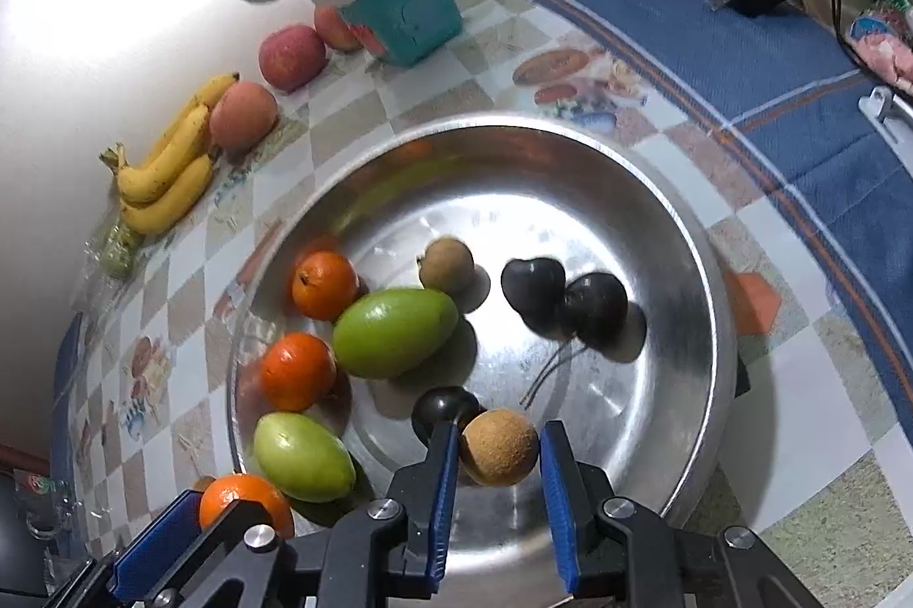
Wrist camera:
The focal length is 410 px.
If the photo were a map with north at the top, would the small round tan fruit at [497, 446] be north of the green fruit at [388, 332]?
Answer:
No.
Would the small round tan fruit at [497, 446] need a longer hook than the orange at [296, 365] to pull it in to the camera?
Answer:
No.
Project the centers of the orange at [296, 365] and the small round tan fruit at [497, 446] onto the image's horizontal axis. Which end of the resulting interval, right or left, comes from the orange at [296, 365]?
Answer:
Left.
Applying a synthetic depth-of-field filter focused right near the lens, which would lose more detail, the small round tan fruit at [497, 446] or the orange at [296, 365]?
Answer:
The orange.
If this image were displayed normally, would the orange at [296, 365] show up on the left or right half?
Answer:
Left.
